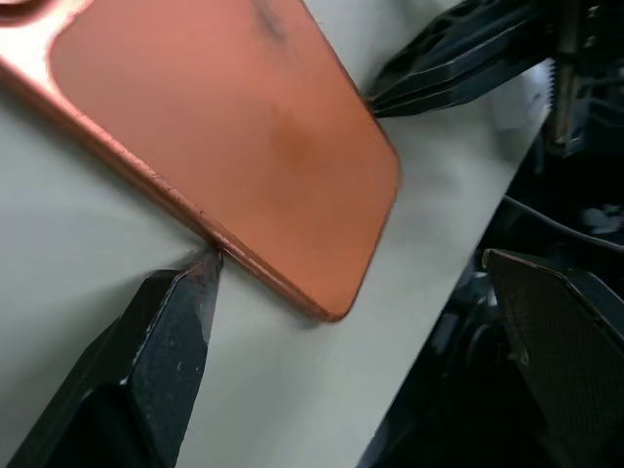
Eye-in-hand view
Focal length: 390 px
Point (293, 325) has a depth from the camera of 0.122m.
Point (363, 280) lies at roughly 0.133m from the camera.
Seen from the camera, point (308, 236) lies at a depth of 0.113m.
